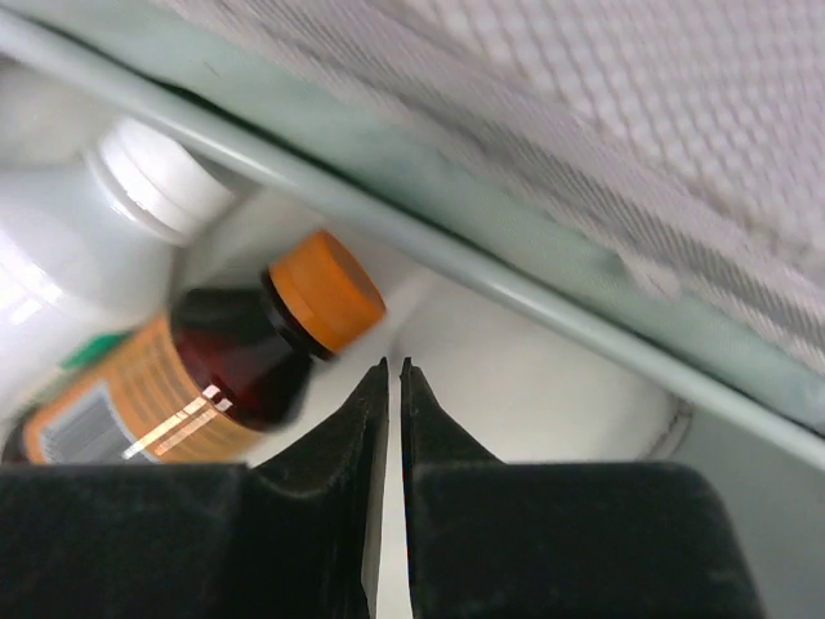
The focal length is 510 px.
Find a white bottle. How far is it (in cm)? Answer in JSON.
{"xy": [93, 228], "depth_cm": 10.8}
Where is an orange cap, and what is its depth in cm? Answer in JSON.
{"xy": [328, 290], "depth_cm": 11.1}
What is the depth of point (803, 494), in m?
0.126
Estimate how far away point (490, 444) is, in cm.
17.7
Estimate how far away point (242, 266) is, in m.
0.149
